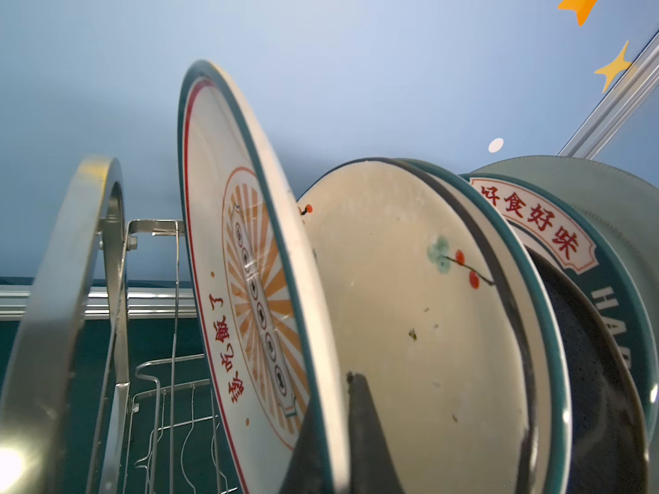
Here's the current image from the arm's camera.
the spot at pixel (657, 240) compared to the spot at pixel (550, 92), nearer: the spot at pixel (657, 240)
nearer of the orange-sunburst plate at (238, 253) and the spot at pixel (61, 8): the orange-sunburst plate at (238, 253)
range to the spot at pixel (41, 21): 25 cm
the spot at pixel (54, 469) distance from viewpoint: 8 cm
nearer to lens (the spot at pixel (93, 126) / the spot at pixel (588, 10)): the spot at pixel (93, 126)
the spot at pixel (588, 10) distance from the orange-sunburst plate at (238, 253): 51 cm
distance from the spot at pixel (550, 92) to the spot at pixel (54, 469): 60 cm
